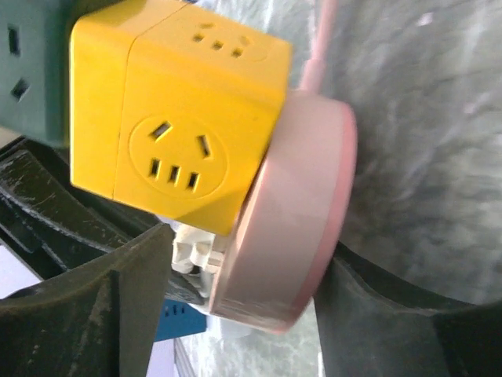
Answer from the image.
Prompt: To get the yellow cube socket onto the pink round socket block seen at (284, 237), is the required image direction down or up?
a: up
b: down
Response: b: down

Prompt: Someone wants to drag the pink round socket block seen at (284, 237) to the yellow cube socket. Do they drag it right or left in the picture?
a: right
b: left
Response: b: left

